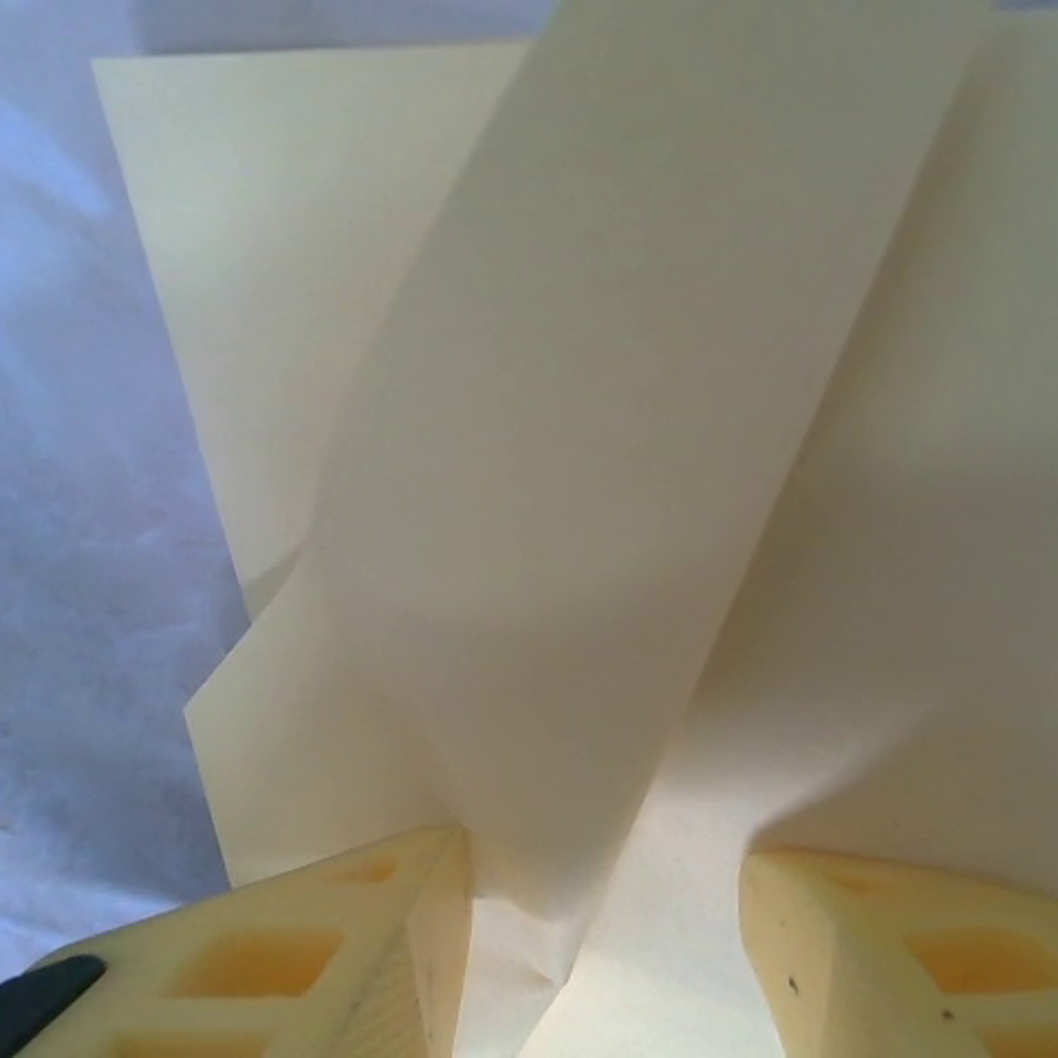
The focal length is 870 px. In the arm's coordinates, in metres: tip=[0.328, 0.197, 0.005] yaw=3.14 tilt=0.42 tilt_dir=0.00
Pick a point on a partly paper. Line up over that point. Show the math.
Partly paper: at (981, 660)
Spot straight below the gripper: (628, 866)
Error right in the picture ≈ 0.030 m
Error up in the picture ≈ 0.035 m
Picture right, in the arm's axes = (cos(yaw), sin(yaw)) = (cos(3.14), sin(3.14)) = (-1.000, 0.002)
Picture up, in the arm's axes = (-sin(yaw), cos(yaw)) = (-0.002, -1.000)
Move = error right × picture right + error up × picture up = 0.030 × (-1.000, 0.002) + 0.035 × (-0.002, -1.000) = (-0.030, -0.035) m
New position = tip + move = (0.328, 0.197) + (-0.030, -0.035) = (0.298, 0.162) m
Length of the move = √((-0.030)² + (-0.035)²) = 0.046 m
Already lined up (within 0.02 m)? 0.046 ≥ 0.02, so no
